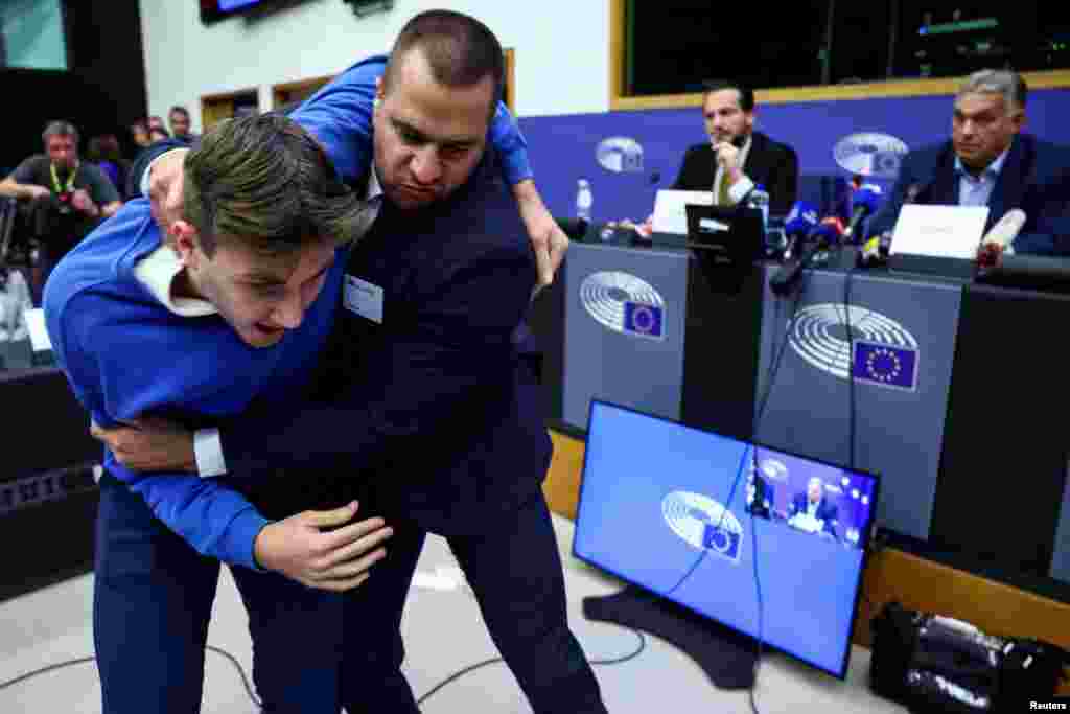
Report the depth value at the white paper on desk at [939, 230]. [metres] It's 3.154 metres away.
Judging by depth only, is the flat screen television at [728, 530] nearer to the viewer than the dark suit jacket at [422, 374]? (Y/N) N
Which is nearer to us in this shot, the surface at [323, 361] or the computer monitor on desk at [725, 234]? The surface at [323, 361] is closer to the camera.
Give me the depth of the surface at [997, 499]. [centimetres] The depth is 305.6 centimetres.
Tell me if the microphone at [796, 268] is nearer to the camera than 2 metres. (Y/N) N
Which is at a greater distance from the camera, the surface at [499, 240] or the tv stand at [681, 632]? The tv stand at [681, 632], I'd say.
